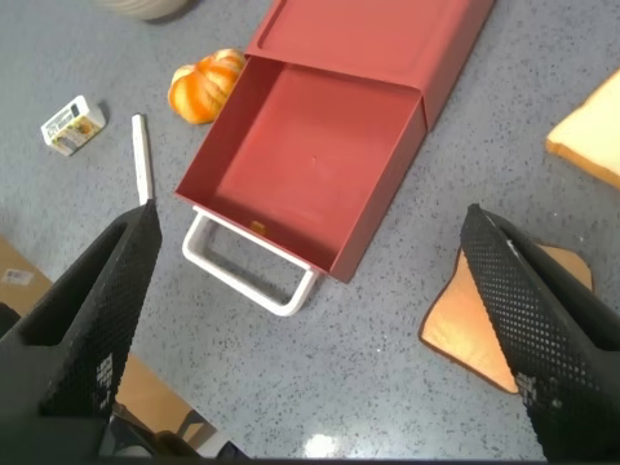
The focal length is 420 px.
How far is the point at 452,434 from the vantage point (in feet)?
1.09

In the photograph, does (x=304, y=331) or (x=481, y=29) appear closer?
(x=304, y=331)

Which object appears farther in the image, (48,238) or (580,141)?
(48,238)

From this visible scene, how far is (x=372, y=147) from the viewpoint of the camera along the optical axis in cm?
43.1

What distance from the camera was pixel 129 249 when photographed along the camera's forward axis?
0.10 metres

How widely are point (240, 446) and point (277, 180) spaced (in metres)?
0.27

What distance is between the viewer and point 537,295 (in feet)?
0.30

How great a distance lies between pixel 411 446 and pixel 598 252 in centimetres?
21.2

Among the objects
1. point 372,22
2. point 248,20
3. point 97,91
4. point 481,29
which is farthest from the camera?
point 97,91

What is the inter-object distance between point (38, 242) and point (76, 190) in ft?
0.30

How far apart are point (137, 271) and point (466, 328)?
0.29 metres

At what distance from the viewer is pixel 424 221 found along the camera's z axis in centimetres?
39.5

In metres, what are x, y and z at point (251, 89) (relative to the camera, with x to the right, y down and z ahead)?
(-0.065, -0.157, 0.461)

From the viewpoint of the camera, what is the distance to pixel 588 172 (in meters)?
0.36

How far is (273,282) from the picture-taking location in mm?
427

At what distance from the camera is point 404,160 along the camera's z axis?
395 mm

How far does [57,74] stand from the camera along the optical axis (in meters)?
0.68

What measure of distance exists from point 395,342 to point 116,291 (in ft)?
1.03

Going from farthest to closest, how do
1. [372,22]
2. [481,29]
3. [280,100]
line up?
[280,100], [481,29], [372,22]

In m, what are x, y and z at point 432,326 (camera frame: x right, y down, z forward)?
(0.098, 0.075, 0.345)

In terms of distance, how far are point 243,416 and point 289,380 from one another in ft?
0.19

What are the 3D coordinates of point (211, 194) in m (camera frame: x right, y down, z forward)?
(-0.114, -0.044, 0.475)

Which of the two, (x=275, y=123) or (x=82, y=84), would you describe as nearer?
(x=275, y=123)
